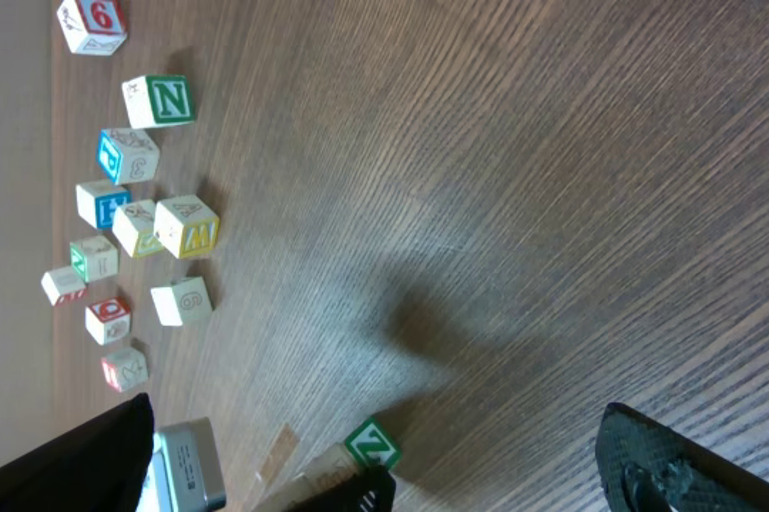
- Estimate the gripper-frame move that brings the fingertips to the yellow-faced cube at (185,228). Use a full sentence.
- In the end effector's own frame, reaching the yellow-faced cube at (185,228) takes a move of 12.7 centimeters to the left, 3.9 centimeters down and 21.2 centimeters forward.
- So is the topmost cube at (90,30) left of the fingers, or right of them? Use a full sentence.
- The side of the gripper that the topmost cube at (90,30) is on is the left.
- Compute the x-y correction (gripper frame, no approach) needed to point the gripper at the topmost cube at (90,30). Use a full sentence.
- The in-plane displacement from the gripper axis to the topmost cube at (90,30) amounts to 19.8 centimeters to the left and 8.2 centimeters up.
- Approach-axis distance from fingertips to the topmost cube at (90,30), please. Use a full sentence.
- Along the tool axis, the topmost cube at (90,30) sits beyond the tool tip by 27.7 centimeters.
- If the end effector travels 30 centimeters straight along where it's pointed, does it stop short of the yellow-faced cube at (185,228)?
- no
